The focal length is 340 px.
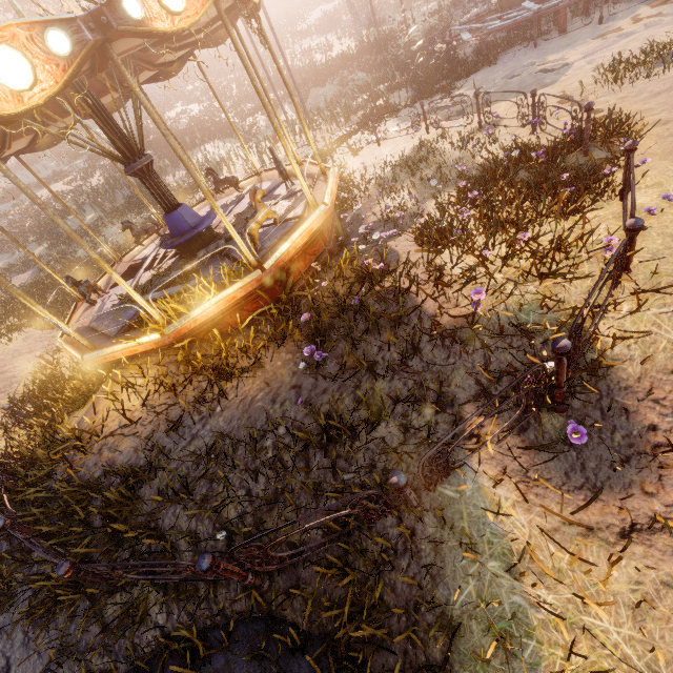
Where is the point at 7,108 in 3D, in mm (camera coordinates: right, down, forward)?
(-3674, -2545, 3762)

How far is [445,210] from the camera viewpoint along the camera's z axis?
7.07 m

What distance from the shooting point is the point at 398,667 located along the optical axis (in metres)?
2.94

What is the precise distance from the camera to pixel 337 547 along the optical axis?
11.8ft

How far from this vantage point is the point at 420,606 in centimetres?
302

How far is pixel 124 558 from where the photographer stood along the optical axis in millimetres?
4145

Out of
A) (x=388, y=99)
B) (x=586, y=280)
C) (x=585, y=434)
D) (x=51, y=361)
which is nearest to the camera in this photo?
(x=585, y=434)

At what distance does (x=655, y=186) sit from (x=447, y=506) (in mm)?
6047

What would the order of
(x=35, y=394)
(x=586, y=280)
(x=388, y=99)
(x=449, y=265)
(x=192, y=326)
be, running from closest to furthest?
(x=586, y=280) → (x=449, y=265) → (x=192, y=326) → (x=35, y=394) → (x=388, y=99)

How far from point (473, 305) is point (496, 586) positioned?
2.92m

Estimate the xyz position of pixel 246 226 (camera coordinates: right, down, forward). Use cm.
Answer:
(-173, -211, 647)

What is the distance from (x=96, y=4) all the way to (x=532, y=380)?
6159mm

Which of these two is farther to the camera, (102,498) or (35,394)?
(35,394)

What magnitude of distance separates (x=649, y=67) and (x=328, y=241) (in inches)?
334

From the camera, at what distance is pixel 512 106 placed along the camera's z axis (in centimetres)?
1006

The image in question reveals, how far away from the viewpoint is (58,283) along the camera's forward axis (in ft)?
43.5

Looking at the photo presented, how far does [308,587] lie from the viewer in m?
3.65

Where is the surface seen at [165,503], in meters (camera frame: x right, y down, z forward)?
(-2.23, 2.17, 4.39)

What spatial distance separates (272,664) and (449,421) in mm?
3196

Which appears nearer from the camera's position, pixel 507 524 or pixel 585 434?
pixel 507 524

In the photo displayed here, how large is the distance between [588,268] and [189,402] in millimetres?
5854

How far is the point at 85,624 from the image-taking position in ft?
13.9

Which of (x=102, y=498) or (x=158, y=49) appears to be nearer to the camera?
(x=102, y=498)
